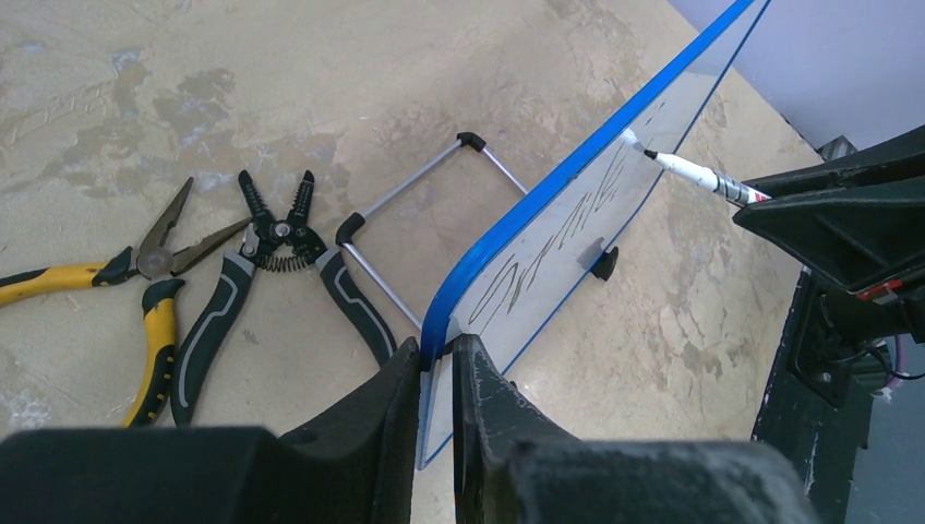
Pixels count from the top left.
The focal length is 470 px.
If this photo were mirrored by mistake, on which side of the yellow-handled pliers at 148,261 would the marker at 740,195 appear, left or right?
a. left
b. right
a
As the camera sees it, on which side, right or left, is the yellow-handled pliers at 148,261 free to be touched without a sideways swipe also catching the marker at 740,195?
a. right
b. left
b
